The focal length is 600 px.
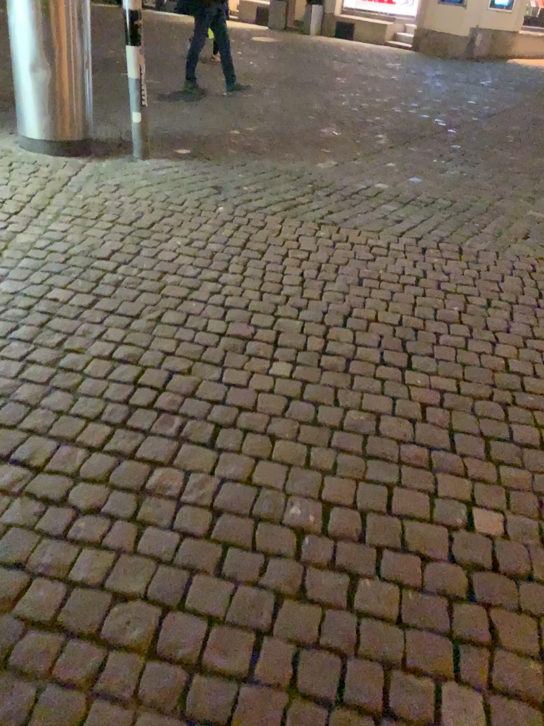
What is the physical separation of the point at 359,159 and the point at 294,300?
104 inches

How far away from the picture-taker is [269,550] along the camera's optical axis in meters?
1.52

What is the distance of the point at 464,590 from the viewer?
1456 millimetres

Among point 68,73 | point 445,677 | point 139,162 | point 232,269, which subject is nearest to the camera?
point 445,677

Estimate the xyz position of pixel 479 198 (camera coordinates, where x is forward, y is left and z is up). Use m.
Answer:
(4.27, -1.48, 1.11)

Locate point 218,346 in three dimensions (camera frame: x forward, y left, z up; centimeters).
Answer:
(232, 20, 4)

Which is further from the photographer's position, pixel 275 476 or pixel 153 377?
pixel 153 377

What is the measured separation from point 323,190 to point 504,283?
1586mm

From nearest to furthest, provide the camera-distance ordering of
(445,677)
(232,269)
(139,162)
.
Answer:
(445,677) → (232,269) → (139,162)

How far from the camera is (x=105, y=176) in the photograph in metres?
3.93

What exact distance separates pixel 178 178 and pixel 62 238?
1.25m

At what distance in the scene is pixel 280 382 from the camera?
7.07 feet

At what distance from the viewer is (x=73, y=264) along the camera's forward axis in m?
2.81

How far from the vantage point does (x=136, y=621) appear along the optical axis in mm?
1318

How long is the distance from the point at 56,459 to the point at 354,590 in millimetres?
906

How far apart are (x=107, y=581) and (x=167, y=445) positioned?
503mm

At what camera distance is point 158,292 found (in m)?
2.65

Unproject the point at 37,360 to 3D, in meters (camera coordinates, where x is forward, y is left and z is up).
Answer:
(2.14, 0.83, -0.02)

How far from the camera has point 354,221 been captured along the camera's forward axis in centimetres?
369

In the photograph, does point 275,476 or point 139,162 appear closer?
point 275,476

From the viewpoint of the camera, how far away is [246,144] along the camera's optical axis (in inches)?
194

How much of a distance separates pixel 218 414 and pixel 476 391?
0.95 metres

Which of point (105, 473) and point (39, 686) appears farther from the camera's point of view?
point (105, 473)
